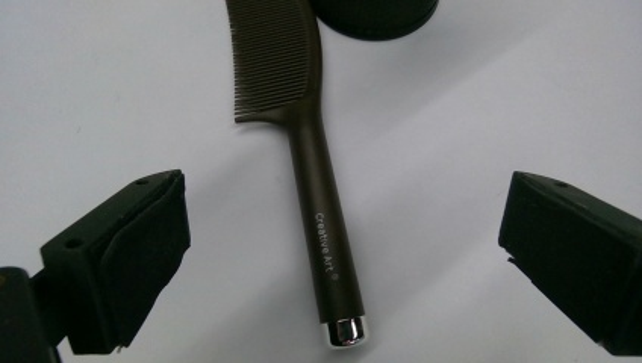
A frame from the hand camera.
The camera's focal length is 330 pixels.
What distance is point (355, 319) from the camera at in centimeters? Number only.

13.2

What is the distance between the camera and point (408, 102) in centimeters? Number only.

18.1

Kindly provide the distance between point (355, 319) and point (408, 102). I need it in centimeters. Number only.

11.6

